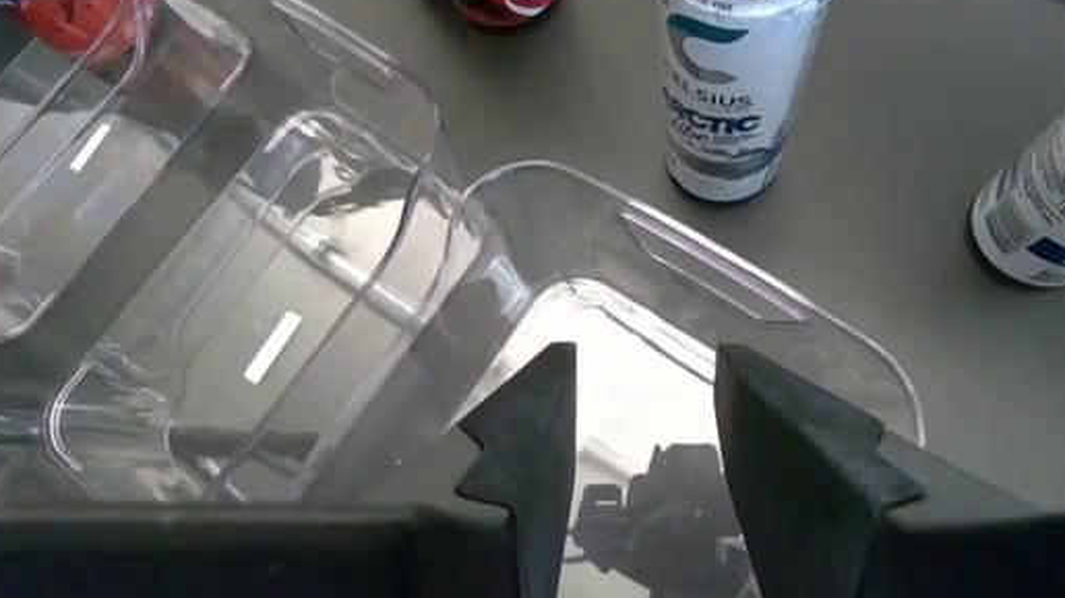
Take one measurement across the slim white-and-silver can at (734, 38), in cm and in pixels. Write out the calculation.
True size ≈ 5.1 cm
Edges: (662, 38), (817, 38)
Apparent size = 817 − 662 = 155 px
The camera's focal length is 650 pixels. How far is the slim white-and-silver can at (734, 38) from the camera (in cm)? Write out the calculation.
Distance = focal length × true size ÷ apparent size = 650 × 5.1 ÷ 155 = 21.4 cm
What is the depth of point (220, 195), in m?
0.369
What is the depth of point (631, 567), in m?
0.279
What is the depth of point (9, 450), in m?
0.334
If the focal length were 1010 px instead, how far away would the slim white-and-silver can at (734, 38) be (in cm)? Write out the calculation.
Distance = focal length × true size ÷ apparent size = 1010 × 5.1 ÷ 155 = 33.2 cm
